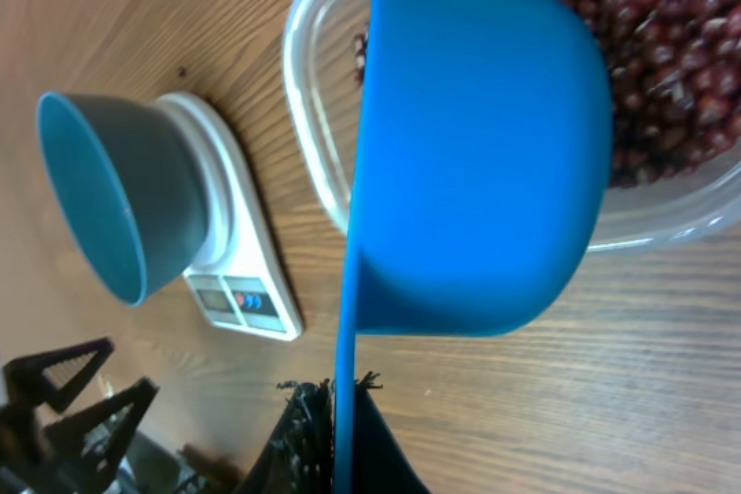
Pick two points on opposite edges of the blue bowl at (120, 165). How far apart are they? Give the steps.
Actual size: about 13.6 cm
Edges: (82, 97), (173, 278)
Apparent size = sqrt((173 - 82)^2 + (278 - 97)^2) = 203 px
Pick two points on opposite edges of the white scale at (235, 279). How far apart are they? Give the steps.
Actual size: about 21.7 cm
Edges: (172, 94), (254, 334)
Apparent size = sqrt((254 - 172)^2 + (334 - 94)^2) = 254 px
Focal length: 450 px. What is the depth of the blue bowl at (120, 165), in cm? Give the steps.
Depth = focal length * actual size / apparent size = 450 * 13.6 / 203 = 30.1 cm
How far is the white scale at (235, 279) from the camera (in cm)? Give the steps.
Depth = focal length * actual size / apparent size = 450 * 21.7 / 254 = 38.4 cm
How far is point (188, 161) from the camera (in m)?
0.32
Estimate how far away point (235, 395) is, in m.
0.53
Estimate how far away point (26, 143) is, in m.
0.80
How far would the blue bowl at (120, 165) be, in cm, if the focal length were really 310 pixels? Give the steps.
Depth = focal length * actual size / apparent size = 310 * 13.6 / 203 = 20.8 cm
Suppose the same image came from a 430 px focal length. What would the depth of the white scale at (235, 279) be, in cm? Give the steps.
Depth = focal length * actual size / apparent size = 430 * 21.7 / 254 = 36.7 cm
